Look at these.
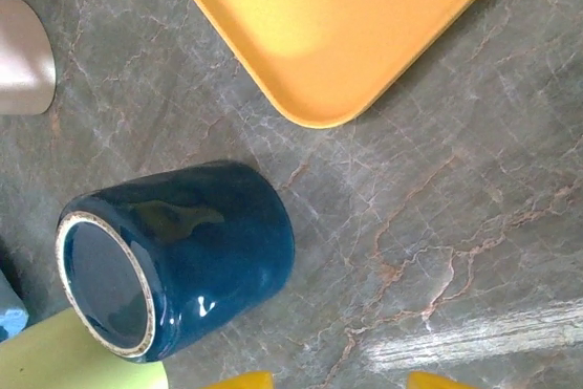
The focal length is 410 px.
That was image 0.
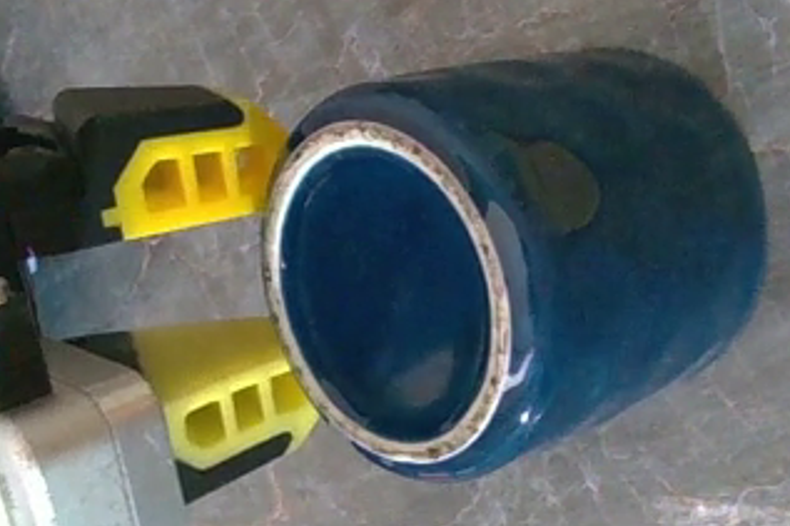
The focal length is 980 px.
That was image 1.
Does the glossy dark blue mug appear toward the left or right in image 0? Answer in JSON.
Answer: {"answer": "left"}
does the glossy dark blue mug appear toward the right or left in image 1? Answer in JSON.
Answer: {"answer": "right"}
